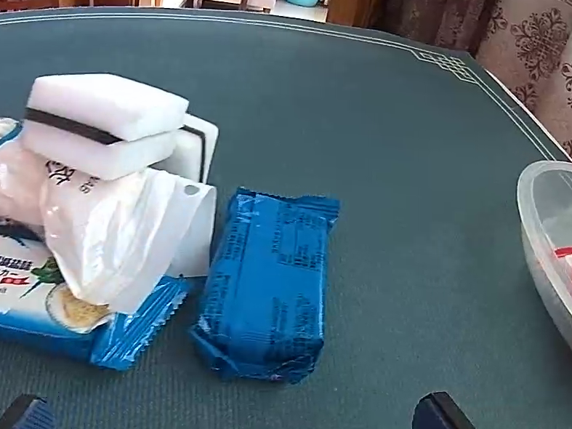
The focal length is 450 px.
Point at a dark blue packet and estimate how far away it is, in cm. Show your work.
Location: (270, 289)
Endpoints: (206, 280), (325, 293)
Size in the image = √((325 - 206)² + (293 - 280)²) = 120 px
Real size ≈ 4.7 cm
Distance from the camera = focal length × real size / size in the image = 450 × 4.7 / 120 = 17.6 cm
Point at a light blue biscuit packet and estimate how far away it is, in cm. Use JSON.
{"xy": [30, 296], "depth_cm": 15.3}
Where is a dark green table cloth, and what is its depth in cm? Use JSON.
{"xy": [233, 63], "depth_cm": 35.1}
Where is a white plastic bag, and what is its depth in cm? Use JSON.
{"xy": [102, 223], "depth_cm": 15.6}
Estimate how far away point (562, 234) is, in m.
0.265
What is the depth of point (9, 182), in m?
0.157
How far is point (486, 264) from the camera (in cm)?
23.3
